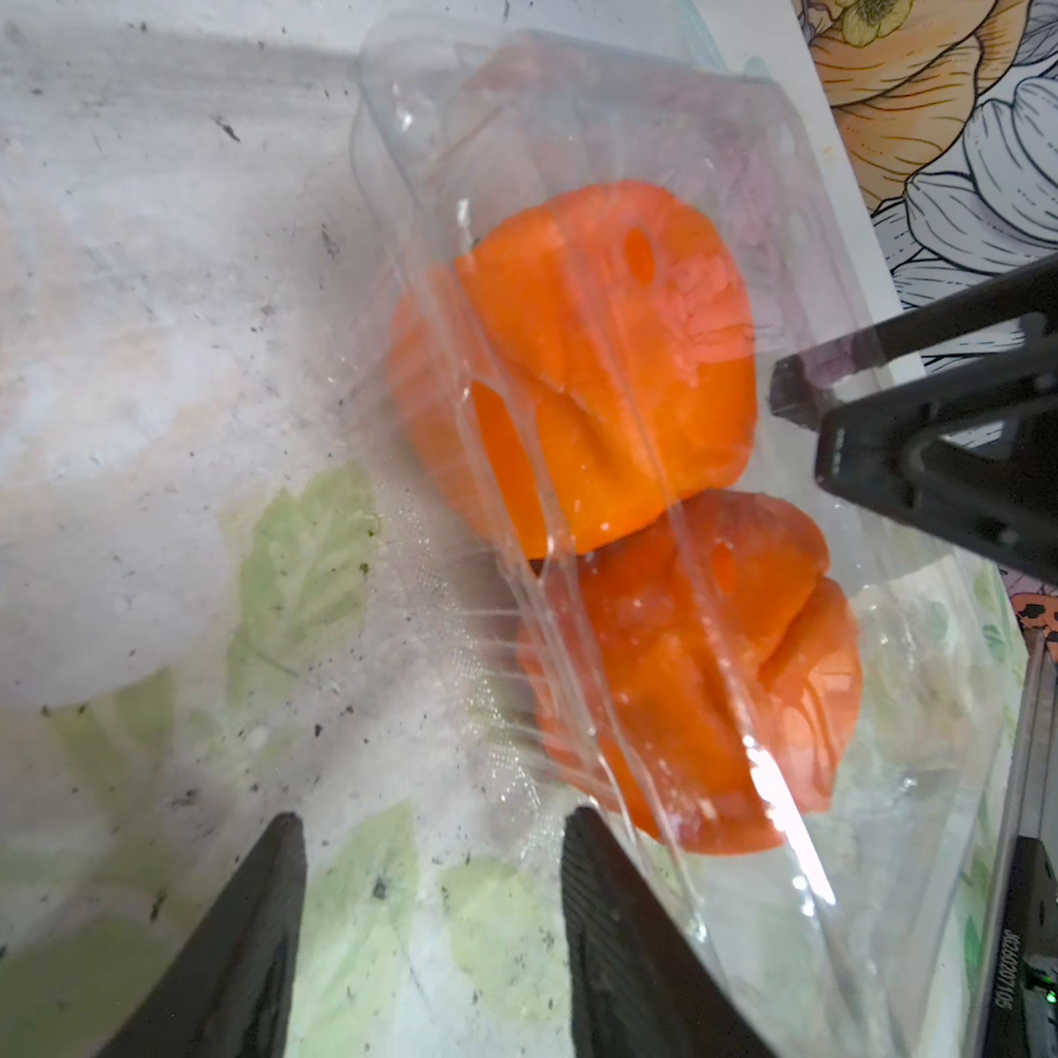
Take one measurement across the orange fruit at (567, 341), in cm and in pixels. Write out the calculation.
Real size ≈ 6.3 cm
Edges: (507, 219), (655, 518)
Size in pixels = sqrt((655 - 507)^2 + (518 - 219)^2) = 334 px
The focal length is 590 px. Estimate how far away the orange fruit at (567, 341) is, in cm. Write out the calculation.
Distance = focal length * real size / size in pixels = 590 * 6.3 / 334 = 11.1 cm
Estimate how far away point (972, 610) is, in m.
0.391
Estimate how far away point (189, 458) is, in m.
0.116
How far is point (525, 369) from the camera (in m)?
0.116
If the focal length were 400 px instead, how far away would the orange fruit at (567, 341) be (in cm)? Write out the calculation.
Distance = focal length * real size / size in pixels = 400 * 6.3 / 334 = 7.5 cm
